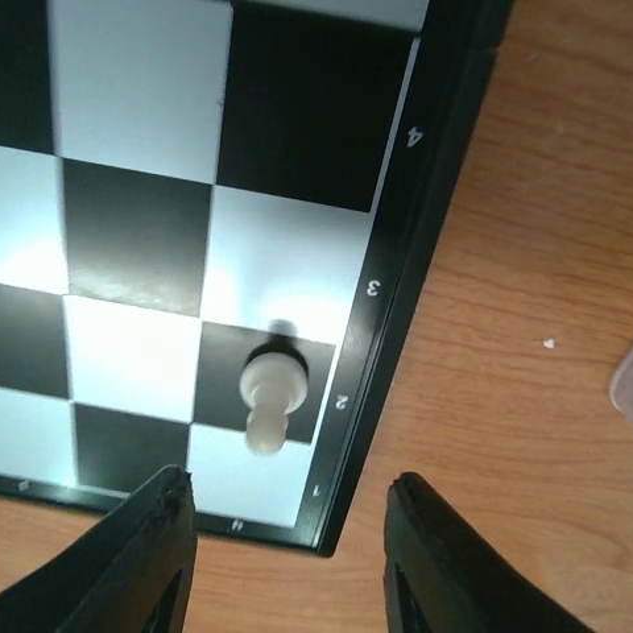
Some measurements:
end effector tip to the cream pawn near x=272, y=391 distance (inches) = 1.0
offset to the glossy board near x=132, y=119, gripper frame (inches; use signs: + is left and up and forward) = [+1.2, +2.4, +1.3]
